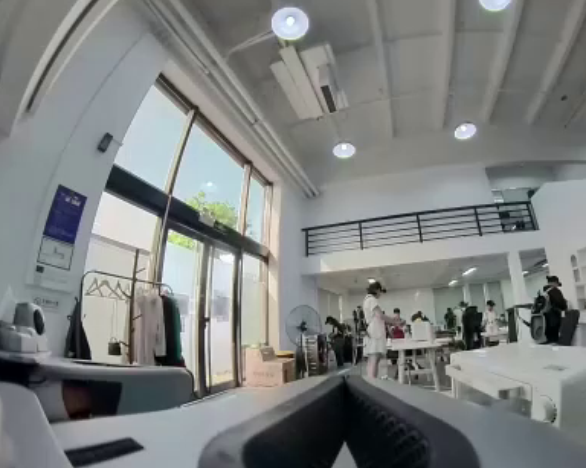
Operator: please estimate depth for pixel 142,227
Round it. Say it as you would aloud.
Robot: two hundred eighty-five centimetres
Operator: How far from the camera would you say pixel 171,255 is? Round it. Say it as you would aloud.
Robot: three hundred thirteen centimetres
Operator: So how far is pixel 171,255 from pixel 142,227? Round it. Say it as you would aloud.
Robot: fifty-three centimetres
Operator: Tell me the distance from the viewpoint to pixel 176,264. Round it. Say it as you would aloud.
Robot: three hundred seventeen centimetres
Operator: Find the depth of pixel 301,101. Round it. Say it as you would aloud.
Robot: four hundred fourteen centimetres
Operator: Can you tell me which is farther away, pixel 305,134 or pixel 153,122?
Robot: pixel 305,134
Operator: Could you estimate how far pixel 368,238 is from the camera? Round it. Say it as you would aloud.
Robot: five hundred nineteen centimetres
Operator: What is the true 3D distance from pixel 176,264 to pixel 153,122? Round it. Say it as you would aloud.
Robot: two hundred seven centimetres
